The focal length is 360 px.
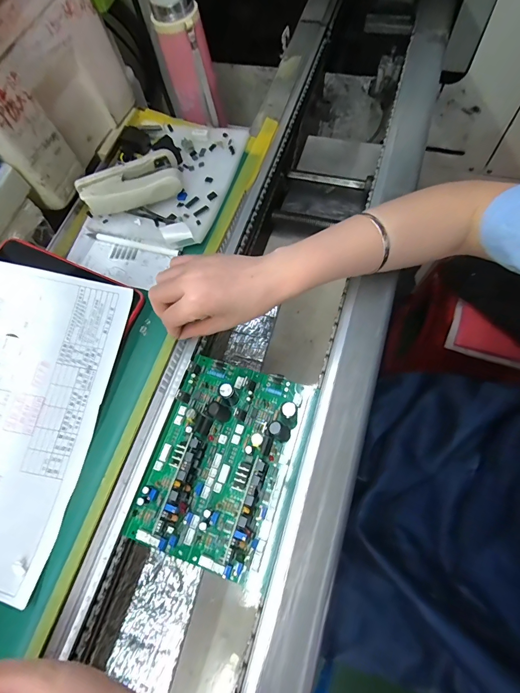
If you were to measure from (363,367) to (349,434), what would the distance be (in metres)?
0.065

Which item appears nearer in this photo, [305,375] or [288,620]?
[288,620]

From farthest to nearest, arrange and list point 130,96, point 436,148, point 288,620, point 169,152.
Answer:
point 436,148
point 130,96
point 169,152
point 288,620

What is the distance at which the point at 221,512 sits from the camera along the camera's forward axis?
1.039ft

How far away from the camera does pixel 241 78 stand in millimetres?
668

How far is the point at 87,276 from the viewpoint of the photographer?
1.243 ft

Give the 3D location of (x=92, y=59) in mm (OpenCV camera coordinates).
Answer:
(-235, -404, 504)

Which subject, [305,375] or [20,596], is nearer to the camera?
[20,596]

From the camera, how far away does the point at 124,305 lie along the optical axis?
1.244 feet

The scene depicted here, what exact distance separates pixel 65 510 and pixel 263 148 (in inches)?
18.32

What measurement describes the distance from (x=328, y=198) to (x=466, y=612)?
56.5 cm

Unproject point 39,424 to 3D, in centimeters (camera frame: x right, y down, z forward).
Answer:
(-21.4, 7.6, 34.7)

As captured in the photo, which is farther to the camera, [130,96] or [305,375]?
[130,96]

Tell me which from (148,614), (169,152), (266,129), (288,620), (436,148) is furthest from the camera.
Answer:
(436,148)

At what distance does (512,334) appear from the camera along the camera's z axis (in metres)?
0.625

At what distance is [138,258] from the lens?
1.391 ft

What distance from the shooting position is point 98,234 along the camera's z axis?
439 millimetres

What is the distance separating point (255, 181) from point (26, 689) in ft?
1.625

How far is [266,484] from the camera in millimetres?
323

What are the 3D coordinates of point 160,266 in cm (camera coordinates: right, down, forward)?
(-11.6, -9.3, 41.6)

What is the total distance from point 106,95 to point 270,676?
724 mm

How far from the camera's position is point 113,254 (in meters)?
0.433

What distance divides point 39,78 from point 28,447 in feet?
1.449
